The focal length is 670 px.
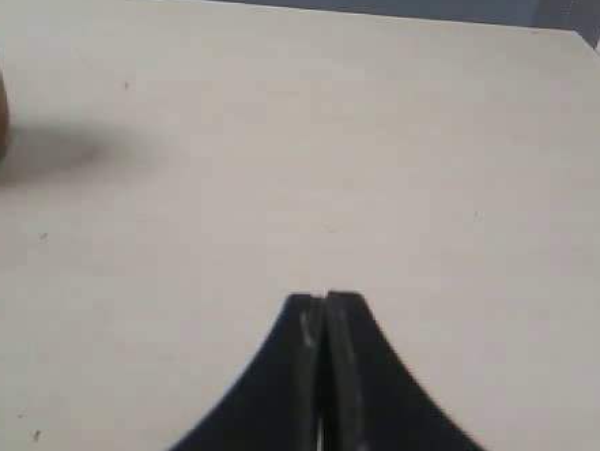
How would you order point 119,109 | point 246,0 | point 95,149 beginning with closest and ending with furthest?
1. point 95,149
2. point 119,109
3. point 246,0

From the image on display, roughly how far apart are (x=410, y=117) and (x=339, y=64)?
96mm

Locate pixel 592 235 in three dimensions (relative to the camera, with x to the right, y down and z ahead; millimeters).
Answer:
(186, 6, 424)

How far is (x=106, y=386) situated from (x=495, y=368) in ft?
0.602

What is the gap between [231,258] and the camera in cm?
37.7

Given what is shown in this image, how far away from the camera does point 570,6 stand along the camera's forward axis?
940mm

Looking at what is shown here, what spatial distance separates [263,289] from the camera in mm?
361

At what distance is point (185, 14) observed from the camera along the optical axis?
619 millimetres

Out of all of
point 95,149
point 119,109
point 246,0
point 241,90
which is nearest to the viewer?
point 95,149

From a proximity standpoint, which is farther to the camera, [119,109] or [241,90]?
[241,90]

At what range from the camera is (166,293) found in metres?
0.354

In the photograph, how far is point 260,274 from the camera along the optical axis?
14.57 inches

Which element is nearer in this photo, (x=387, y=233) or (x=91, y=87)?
(x=387, y=233)

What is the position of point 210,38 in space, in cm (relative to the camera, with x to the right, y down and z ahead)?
(-7.9, -16.4, 58.4)

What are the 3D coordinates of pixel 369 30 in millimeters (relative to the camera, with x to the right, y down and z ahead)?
(67, -188, 634)

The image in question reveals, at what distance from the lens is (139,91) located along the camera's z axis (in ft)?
1.653

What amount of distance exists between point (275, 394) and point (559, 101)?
21.27 inches

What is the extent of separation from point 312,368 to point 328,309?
0.019 m

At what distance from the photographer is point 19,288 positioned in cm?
34.8

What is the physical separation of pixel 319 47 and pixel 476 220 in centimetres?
25.1

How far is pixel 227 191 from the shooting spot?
0.423 m

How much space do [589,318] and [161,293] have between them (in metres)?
0.230

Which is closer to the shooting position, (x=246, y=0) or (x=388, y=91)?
(x=388, y=91)
